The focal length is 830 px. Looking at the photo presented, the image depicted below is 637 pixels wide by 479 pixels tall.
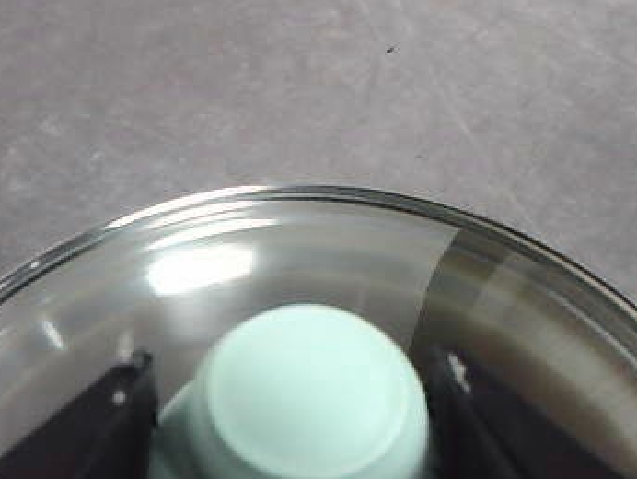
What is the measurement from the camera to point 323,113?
435mm

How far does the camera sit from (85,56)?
0.462m

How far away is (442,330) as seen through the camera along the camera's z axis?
18.6cm

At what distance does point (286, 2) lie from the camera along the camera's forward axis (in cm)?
50.5

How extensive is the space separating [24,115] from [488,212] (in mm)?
239

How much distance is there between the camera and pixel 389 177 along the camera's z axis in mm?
404

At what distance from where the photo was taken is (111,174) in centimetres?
39.9

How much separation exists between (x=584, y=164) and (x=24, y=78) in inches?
11.65

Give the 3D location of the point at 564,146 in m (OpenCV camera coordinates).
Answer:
(0.123, -0.047, 0.421)

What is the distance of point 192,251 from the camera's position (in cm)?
18.4

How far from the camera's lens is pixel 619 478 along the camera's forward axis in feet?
0.283

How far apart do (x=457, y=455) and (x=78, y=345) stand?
9.2cm

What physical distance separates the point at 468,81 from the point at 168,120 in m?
0.165

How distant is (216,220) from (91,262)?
0.029 meters

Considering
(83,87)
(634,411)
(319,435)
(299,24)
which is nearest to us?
(319,435)

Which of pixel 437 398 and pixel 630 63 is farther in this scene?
pixel 630 63

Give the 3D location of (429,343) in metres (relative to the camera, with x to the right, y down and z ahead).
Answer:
(0.024, 0.023, 0.186)

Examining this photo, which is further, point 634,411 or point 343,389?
point 634,411

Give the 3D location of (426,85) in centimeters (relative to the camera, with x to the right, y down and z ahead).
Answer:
(5.9, -8.4, 45.3)

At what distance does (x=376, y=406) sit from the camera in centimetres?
10.8

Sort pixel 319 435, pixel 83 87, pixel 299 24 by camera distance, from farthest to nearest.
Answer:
pixel 299 24, pixel 83 87, pixel 319 435

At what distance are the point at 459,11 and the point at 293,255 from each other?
0.354m

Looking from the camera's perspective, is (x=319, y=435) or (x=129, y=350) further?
(x=129, y=350)
